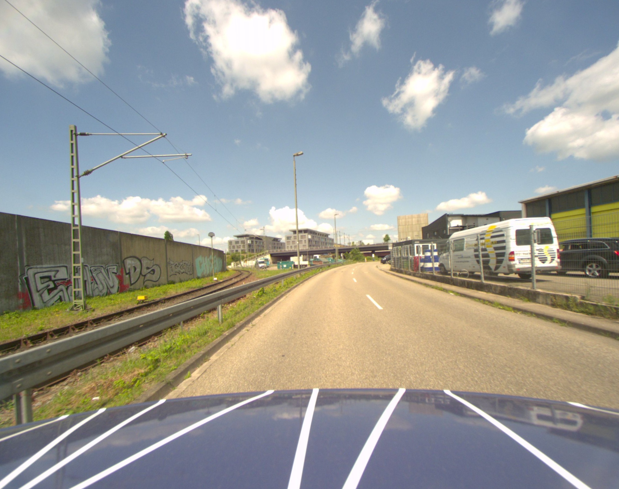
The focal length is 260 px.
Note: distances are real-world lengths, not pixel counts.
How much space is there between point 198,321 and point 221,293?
469 inches

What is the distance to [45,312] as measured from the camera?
10.9 metres

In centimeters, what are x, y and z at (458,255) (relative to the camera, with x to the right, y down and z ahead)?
(794, 61, 1325)

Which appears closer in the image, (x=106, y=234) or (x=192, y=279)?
(x=106, y=234)

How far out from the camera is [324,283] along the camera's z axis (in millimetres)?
16602

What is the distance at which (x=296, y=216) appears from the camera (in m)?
20.6

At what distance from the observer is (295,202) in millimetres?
20914

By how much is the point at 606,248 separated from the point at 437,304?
4.22m

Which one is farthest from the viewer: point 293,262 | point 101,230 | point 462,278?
point 293,262

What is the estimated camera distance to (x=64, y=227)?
1298 centimetres

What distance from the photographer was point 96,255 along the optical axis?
14.8m

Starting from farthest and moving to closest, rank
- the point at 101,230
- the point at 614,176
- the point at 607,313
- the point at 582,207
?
the point at 582,207
the point at 614,176
the point at 101,230
the point at 607,313

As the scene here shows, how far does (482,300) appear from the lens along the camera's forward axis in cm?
853

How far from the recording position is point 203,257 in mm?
31960

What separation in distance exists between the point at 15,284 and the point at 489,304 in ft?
58.0

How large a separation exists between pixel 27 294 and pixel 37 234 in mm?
2637

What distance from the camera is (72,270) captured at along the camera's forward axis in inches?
518

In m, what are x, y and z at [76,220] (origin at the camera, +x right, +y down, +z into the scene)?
(-9.40, -0.95, 10.70)

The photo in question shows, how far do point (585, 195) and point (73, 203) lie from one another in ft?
110

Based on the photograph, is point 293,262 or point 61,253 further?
point 293,262

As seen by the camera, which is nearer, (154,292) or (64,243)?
(64,243)

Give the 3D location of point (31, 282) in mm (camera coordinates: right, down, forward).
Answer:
(-11797, 1633, 11115)

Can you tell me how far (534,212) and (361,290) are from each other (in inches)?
949
